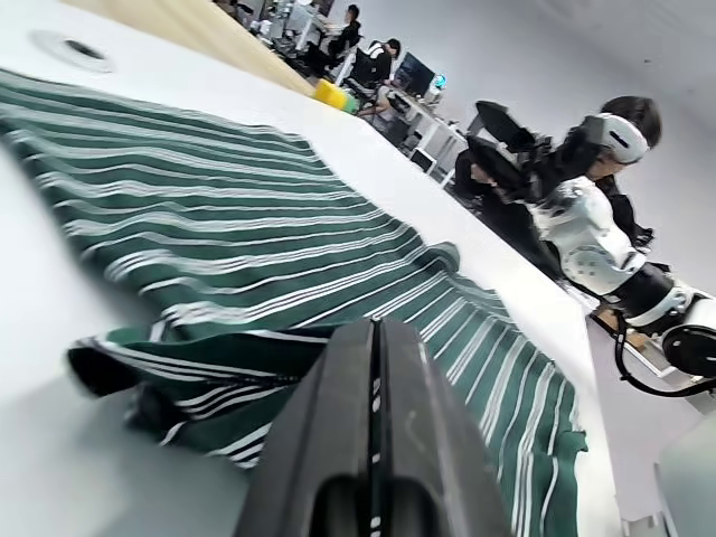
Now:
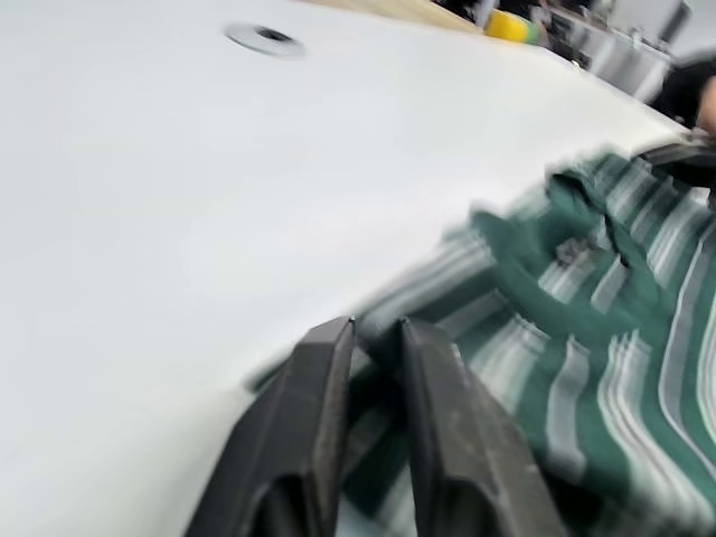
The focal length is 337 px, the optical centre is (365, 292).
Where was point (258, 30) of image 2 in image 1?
[68, 42]
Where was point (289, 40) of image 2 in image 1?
[99, 57]
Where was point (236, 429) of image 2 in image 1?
on the gripper
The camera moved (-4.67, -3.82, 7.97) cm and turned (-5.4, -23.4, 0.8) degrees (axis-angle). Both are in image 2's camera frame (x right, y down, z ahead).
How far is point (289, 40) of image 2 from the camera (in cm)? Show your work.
Same point in image 1: (99, 57)
Lens distortion: small
With the camera's turn undone = (99, 57) rotated by (5.4, 23.4, -0.8) degrees = (263, 63)
Shift in x = 263 − 289 = -26 px
Pixels from centre = 263 − 365 = -102 px
Depth = (focal length × move right − pixels from centre × move ahead) ÷ shift = (337 × (-4.67) − (-102) × 7.97) ÷ (-26) = (-1573.79 − (-812.94)) ÷ (-26) = -760.85 ÷ (-26) = 29.3 cm
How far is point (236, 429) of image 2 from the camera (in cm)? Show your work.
Same point in image 1: it moves with the camera, so can't triangulate
Depth by eye ≈ 6.2 cm
